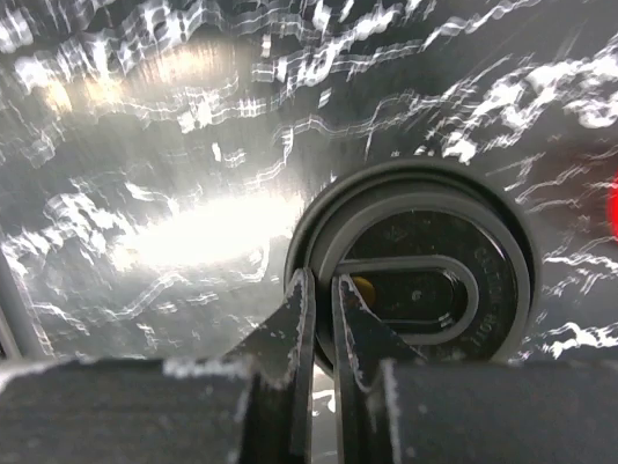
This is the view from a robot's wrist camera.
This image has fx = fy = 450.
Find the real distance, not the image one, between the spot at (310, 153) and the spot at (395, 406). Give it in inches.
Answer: ~12.9 in
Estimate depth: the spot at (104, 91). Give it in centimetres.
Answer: ~35.9 cm
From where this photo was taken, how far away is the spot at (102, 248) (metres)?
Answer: ~0.384 m
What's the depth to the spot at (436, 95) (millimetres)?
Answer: ~347 mm
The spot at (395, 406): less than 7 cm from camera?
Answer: Yes
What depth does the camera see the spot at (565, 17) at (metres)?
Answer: ~0.332 m
